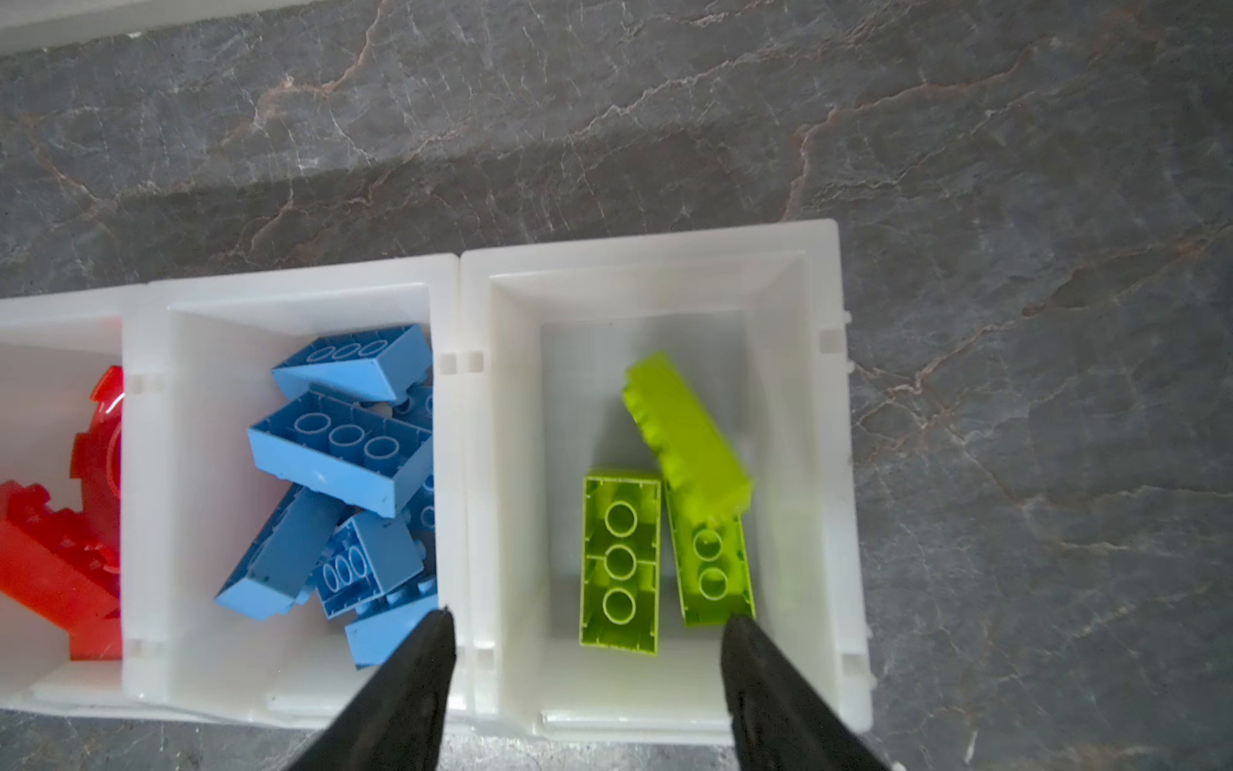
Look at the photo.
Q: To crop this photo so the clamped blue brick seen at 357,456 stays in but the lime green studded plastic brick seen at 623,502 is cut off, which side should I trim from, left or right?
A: Right.
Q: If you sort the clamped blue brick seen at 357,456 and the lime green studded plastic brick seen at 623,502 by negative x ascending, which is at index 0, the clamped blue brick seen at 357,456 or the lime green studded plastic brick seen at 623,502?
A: The lime green studded plastic brick.
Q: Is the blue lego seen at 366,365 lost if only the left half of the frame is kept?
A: No.
